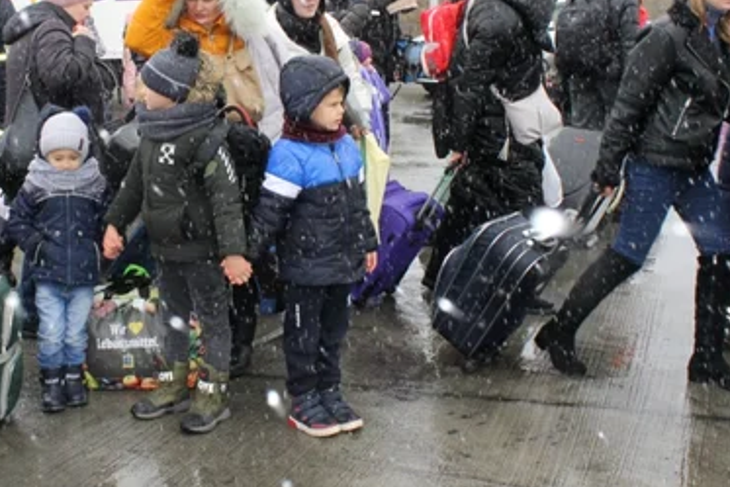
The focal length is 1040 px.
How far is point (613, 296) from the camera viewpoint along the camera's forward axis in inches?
234

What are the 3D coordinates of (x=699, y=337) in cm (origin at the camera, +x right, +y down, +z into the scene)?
(140, 39, 458)

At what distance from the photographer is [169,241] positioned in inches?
154

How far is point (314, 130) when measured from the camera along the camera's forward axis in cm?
387

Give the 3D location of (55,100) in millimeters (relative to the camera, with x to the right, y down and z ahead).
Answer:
(-1374, -633, 4484)

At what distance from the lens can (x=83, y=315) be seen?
4.24 metres

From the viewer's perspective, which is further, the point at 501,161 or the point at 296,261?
the point at 501,161

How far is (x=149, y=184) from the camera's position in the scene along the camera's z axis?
385 cm

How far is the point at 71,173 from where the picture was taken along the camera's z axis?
4146mm

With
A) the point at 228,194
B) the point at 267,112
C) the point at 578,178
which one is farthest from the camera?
the point at 578,178

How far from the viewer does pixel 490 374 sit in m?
4.71

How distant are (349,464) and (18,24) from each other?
246 centimetres

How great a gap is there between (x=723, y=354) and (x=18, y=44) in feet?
11.2

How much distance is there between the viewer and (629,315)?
18.4ft

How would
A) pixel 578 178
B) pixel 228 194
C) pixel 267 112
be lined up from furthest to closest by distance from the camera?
pixel 578 178
pixel 267 112
pixel 228 194

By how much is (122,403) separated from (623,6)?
13.7ft

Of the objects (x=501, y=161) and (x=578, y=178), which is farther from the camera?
(x=578, y=178)

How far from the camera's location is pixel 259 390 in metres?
4.46

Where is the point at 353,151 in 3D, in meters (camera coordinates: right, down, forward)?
(-0.05, -0.36, 4.03)

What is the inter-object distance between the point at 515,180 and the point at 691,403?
4.63ft

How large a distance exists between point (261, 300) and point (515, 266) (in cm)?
140

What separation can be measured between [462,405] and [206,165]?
1.46 m

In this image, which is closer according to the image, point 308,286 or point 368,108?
point 308,286
